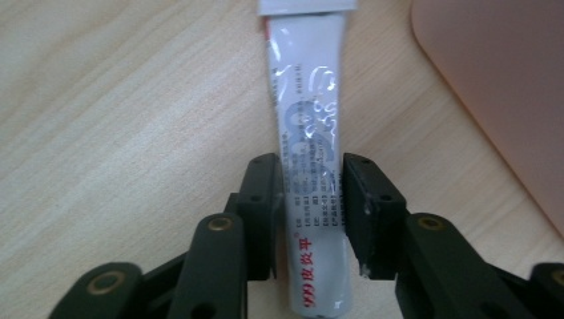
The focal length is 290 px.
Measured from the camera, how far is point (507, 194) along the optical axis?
0.125 meters

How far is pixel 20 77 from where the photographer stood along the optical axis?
3.95 inches

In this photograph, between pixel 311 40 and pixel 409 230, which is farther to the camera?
pixel 311 40

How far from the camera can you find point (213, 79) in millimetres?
109

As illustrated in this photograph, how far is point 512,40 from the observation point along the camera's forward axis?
3.33 inches

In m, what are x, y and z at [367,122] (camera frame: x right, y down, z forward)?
(0.035, -0.015, 0.118)

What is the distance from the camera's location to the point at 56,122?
0.102m

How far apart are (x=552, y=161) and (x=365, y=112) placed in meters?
0.067

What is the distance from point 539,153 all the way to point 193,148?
0.126 m

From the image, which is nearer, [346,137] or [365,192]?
[365,192]

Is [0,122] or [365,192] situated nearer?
[365,192]

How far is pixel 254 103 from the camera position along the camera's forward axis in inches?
4.39

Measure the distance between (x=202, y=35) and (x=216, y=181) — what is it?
5.5cm

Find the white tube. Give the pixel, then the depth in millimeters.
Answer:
[313, 133], 90 millimeters

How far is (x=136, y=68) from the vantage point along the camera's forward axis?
0.105 meters

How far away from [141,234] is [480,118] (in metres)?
0.140

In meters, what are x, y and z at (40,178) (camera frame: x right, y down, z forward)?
(-0.086, 0.007, 0.101)

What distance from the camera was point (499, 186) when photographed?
0.409 ft
